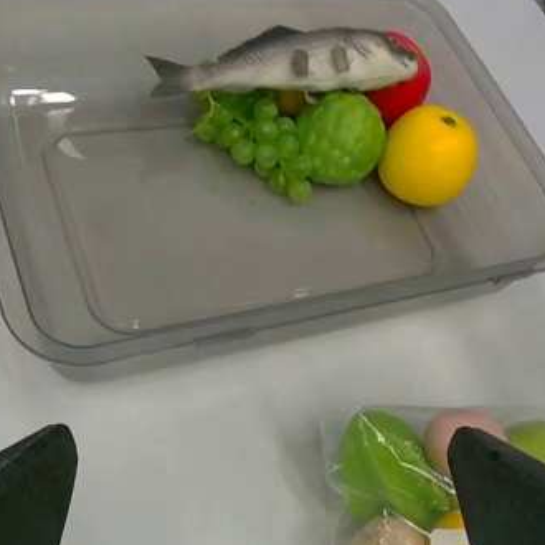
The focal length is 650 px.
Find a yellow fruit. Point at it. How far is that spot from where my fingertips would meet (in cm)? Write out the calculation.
Where the fingertips would meet: pixel (266, 444), depth ≈ 14.9 cm
Yellow fruit: pixel (428, 161), depth ≈ 51.5 cm
Forward = object depth - fingertip depth = 51.5 - 14.9 = 36.6 cm
Right of the fingertips ≈ 12.5 cm
Down from the fingertips ≈ -18.0 cm
Total distance = √(forward² + right² + down²) = √(36.6² + 12.5² + (-18.0)²) = 42.7 cm
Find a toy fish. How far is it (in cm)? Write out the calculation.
Pixel: (284, 58)
Opposite edges: (151, 63), (417, 56)
Apparent span = √((417 - 151)² + (63 - 56)²) = 266 px
True span ≈ 21.2 cm
Distance from the camera = focal length × true span / apparent span = 650 × 21.2 / 266 = 51.8 cm
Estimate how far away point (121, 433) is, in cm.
40.6
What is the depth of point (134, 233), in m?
0.476
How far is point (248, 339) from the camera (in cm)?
46.4
